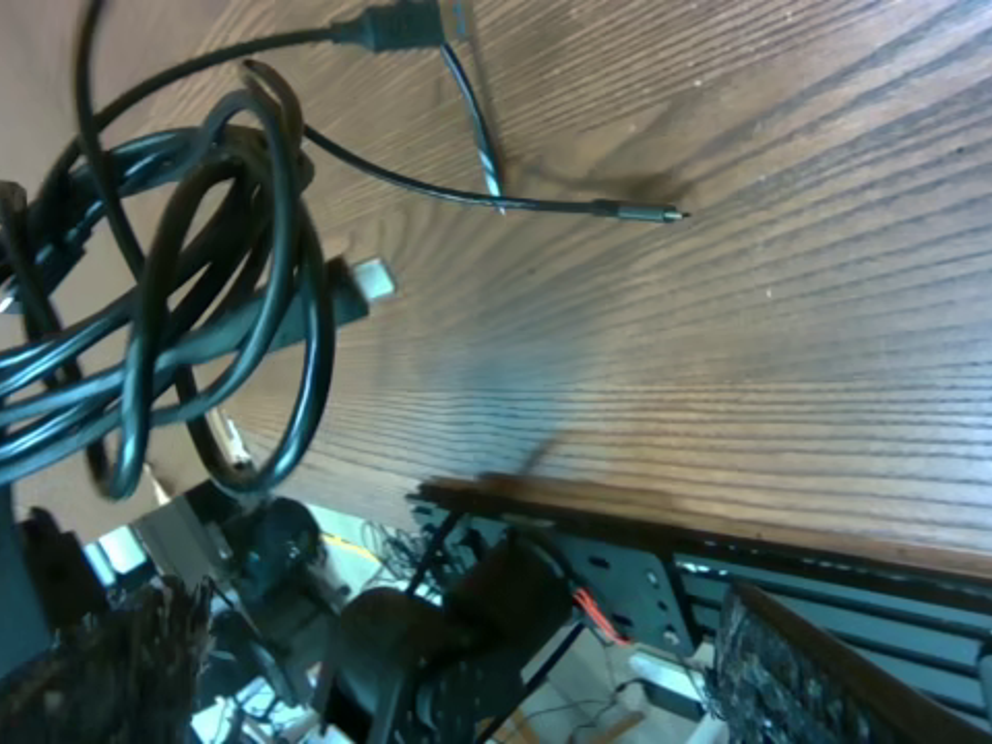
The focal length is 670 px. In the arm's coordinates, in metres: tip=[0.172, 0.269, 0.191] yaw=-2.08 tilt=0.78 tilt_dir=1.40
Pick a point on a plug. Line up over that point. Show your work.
Plug: pixel (652, 211)
Where the gripper would land: (907, 195)
Offset right in the image: about -0.086 m
Offset up in the image: about -0.033 m
Image right, in the arm's axes = (cos(yaw), sin(yaw)) = (cos(-2.08), sin(-2.08)) = (-0.487, -0.873)
Image up, in the arm's axes = (-sin(yaw), cos(yaw)) = (0.873, -0.487)
Move = offset right * image right + offset up * image up = -0.086 * (-0.487, -0.873) + (-0.033) * (0.873, -0.487) = (0.013, 0.091) m
New position = tip + move = (0.172, 0.269) + (0.013, 0.091) = (0.185, 0.360) m
Distance to move = sqrt(0.013^2 + 0.091^2) = 0.092 m
Lined up before the move (within 0.02 m)? 0.092 >= 0.02, so no
